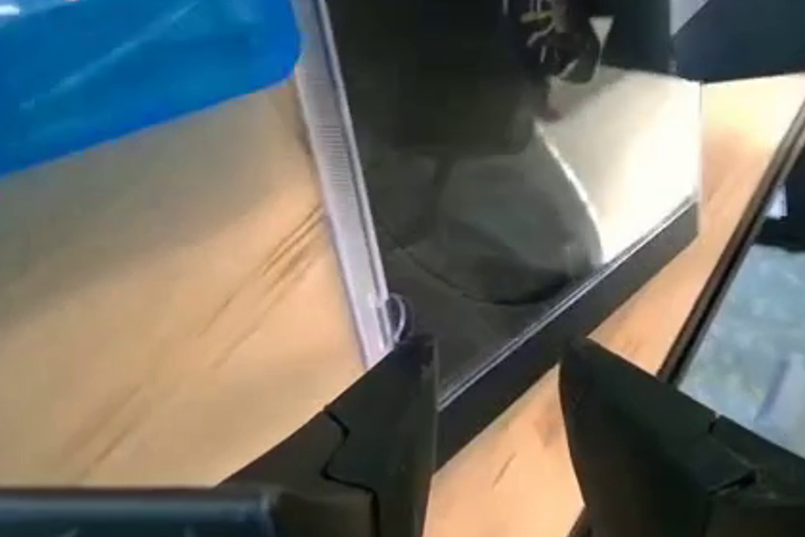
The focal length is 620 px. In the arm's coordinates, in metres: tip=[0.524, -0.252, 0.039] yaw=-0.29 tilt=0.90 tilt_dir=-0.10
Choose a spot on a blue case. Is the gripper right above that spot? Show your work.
Blue case: pixel (46, 27)
Going straight down, the gripper lands at: (419, 342)
Gap right in the picture ≈ -0.059 m
Gap up in the picture ≈ 0.052 m
Picture right, in the arm's axes = (cos(yaw), sin(yaw)) = (cos(-0.29), sin(-0.29)) = (0.958, -0.286)
Picture up, in the arm's axes = (-sin(yaw), cos(yaw)) = (0.286, 0.958)
Move = gap right × picture right + gap up × picture up = -0.059 × (0.958, -0.286) + 0.052 × (0.286, 0.958) = (-0.042, 0.067) m
New position = tip + move = (0.524, -0.252) + (-0.042, 0.067) = (0.482, -0.185) m
Length of the move = √((-0.042)² + 0.067²) = 0.079 m
Lined up (within 0.02 m)? 0.079 ≥ 0.02, so no
